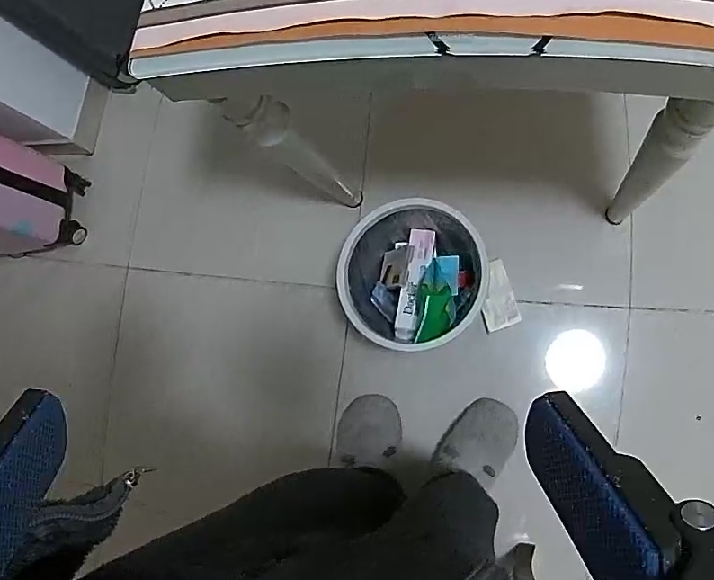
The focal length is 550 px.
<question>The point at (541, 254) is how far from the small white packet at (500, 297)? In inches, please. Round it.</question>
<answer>5 inches</answer>
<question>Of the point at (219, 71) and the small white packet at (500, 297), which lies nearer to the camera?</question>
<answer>the point at (219, 71)</answer>
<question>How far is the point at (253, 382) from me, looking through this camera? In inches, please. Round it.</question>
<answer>46 inches</answer>
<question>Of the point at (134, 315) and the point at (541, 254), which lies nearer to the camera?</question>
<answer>the point at (541, 254)</answer>
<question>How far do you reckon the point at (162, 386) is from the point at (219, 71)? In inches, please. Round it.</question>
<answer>36 inches</answer>
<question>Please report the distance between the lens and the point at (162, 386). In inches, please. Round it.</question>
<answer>48 inches</answer>
